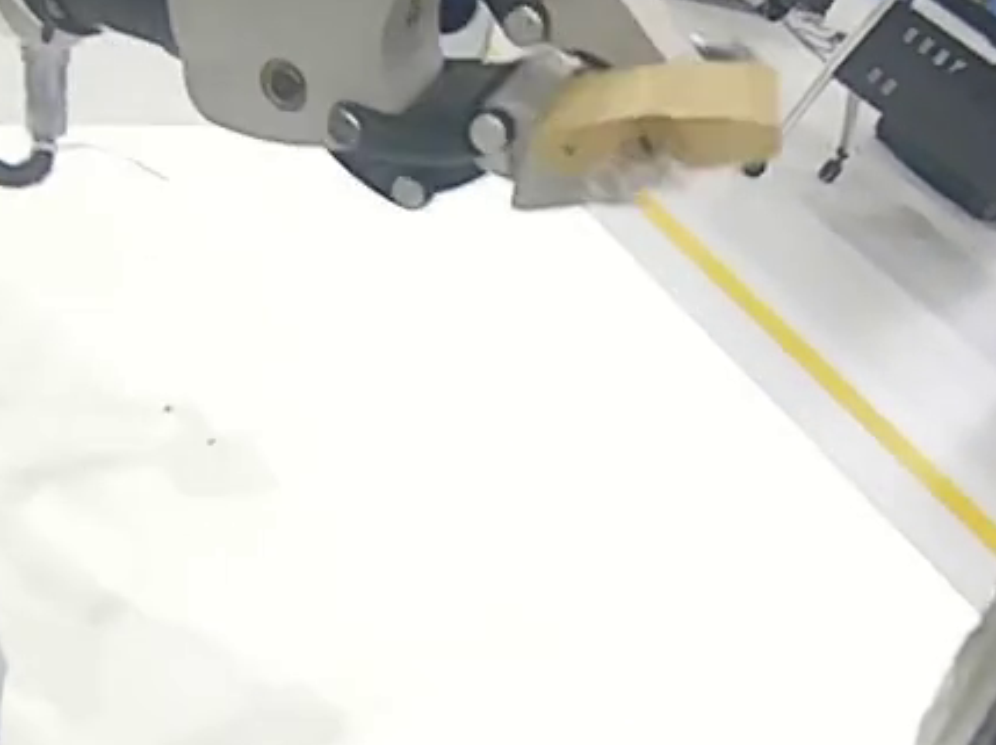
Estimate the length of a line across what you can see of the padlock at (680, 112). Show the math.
Physical span ≈ 4.7 cm
Edge pixels: (542, 120), (777, 107)
Apparent span = √((777 - 542)² + (120 - 107)²) = 235 px
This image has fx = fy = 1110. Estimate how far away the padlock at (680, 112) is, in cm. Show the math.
Distance from the camera = focal length · physical span / apparent span = 1110 · 4.7 / 235 = 22.2 cm
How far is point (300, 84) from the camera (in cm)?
25.8
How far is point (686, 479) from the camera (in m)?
0.574
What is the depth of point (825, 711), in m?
0.481
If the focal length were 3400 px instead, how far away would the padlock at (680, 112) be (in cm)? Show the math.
Distance from the camera = focal length · physical span / apparent span = 3400 · 4.7 / 235 = 68.0 cm
